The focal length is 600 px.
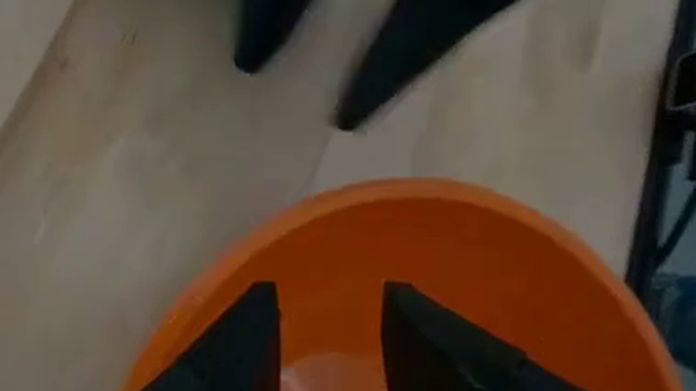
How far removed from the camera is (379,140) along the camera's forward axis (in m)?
0.317

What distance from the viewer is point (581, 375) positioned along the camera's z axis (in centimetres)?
25.3

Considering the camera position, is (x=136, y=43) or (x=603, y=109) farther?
(x=603, y=109)

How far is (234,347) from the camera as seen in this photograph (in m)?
0.074

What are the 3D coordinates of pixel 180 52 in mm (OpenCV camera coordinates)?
(-81, -70, 282)

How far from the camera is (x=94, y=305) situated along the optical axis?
244 mm

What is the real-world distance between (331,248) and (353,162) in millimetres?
86

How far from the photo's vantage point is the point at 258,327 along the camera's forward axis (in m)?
0.082

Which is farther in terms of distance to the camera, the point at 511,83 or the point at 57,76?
the point at 511,83

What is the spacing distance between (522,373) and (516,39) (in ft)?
1.079

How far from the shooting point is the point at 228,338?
0.077 metres

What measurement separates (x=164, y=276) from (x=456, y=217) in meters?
0.129

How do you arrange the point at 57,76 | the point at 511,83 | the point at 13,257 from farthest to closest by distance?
the point at 511,83, the point at 57,76, the point at 13,257

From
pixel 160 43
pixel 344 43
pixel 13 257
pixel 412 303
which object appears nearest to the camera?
pixel 412 303

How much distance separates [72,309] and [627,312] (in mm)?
219

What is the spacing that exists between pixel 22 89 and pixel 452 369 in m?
0.245

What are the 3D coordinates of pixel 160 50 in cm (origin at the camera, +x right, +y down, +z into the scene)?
(-9.0, -7.0, 27.9)

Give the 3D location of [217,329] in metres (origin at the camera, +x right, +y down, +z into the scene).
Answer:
(-0.018, 0.019, 0.080)

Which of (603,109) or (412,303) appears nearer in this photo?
(412,303)

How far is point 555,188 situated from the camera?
1.180 feet

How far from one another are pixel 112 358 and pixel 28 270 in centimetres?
5.2

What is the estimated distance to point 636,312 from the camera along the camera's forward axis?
231mm

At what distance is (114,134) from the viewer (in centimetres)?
26.2
